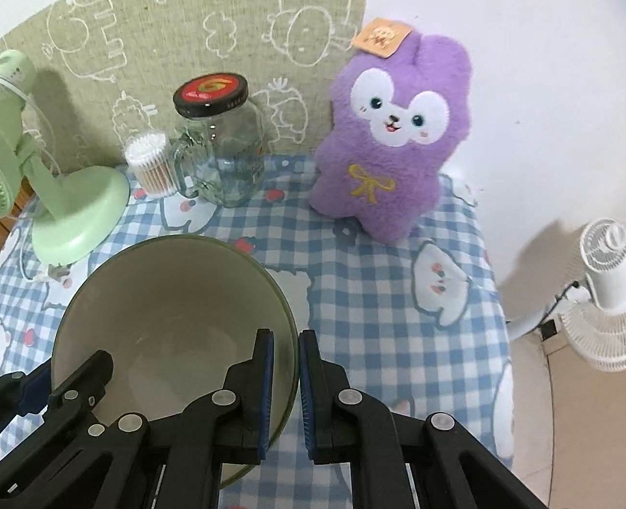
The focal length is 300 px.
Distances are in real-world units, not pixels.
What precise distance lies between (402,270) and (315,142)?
19.2 cm

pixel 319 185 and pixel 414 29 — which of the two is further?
pixel 319 185

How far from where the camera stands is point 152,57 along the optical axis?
24.7 centimetres

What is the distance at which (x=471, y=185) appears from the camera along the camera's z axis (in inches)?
16.23

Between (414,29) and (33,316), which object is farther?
(33,316)

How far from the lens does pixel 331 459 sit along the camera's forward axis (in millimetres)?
65

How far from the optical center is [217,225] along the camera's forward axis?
32.1cm

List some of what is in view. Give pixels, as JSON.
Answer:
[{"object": "white floor fan", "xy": [615, 294]}]

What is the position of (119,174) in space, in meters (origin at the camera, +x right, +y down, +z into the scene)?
(-0.268, -0.115, 0.345)

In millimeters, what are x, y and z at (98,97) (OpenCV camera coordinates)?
(-270, -209, 274)

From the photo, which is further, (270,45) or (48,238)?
(48,238)

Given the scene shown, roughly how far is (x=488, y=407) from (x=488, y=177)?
32.6cm

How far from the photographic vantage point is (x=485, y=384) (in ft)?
0.774

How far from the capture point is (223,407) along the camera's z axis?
7.2cm

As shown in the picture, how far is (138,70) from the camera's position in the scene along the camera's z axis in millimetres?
257

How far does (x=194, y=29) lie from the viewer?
0.748ft

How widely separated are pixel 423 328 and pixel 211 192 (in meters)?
0.261
